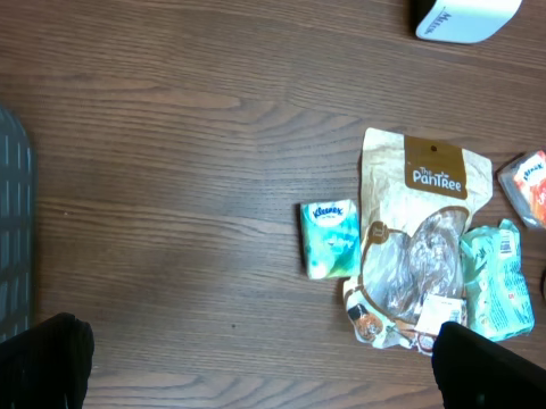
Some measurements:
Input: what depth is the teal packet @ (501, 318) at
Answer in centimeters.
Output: 38.6 cm
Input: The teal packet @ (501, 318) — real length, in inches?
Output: 4.7 in
